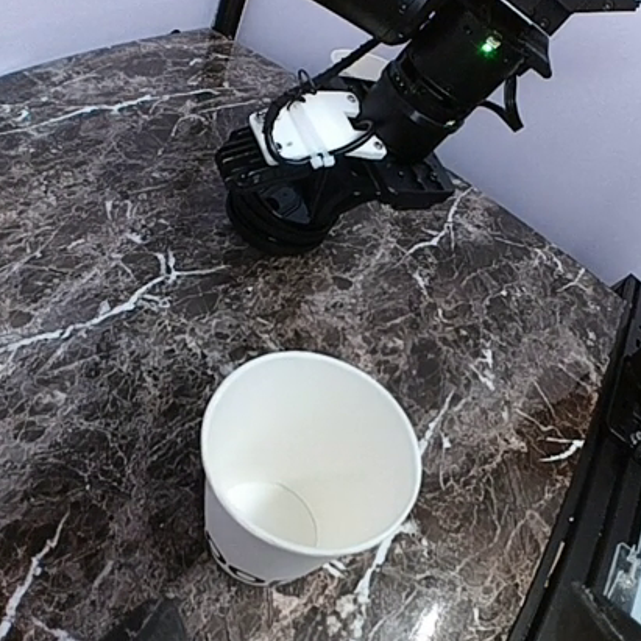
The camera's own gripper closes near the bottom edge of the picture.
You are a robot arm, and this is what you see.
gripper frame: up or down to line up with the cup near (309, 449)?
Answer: Down.
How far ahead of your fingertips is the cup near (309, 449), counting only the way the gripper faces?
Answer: About 16 centimeters.
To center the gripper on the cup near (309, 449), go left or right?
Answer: Left.
